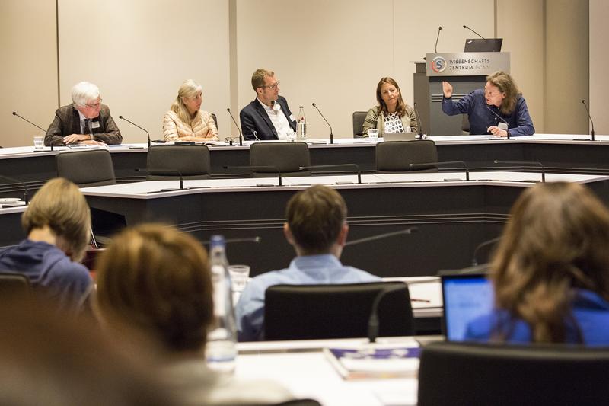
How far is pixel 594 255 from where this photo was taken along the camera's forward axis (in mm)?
2540

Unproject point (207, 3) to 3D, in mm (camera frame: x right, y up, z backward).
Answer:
(-1205, 2476, -17897)

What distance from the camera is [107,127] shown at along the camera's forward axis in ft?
43.0

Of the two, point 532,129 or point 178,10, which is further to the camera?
point 178,10

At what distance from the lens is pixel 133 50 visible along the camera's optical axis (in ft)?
57.2

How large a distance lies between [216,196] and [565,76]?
1102cm

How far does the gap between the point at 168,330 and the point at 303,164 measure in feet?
30.2

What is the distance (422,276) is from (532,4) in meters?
11.4

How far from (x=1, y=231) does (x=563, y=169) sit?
5.83 m

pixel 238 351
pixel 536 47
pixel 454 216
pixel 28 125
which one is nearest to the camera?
pixel 238 351

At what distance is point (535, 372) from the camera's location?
2.16m

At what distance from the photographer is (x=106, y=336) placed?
1.02 m

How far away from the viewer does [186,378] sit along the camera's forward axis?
1064 mm

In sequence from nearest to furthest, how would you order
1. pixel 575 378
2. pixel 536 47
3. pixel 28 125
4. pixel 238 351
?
pixel 575 378 < pixel 238 351 < pixel 28 125 < pixel 536 47

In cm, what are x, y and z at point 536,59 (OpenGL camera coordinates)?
(321, 199, -1999)

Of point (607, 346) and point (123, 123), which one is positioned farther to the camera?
point (123, 123)

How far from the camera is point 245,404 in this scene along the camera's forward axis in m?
1.22

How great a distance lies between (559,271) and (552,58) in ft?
57.6

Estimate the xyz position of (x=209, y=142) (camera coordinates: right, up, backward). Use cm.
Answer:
(-86, 55, -1307)

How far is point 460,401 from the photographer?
2.26 m

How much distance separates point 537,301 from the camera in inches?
97.5

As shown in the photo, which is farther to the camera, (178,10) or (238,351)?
(178,10)

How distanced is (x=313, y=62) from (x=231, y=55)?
3.65 feet
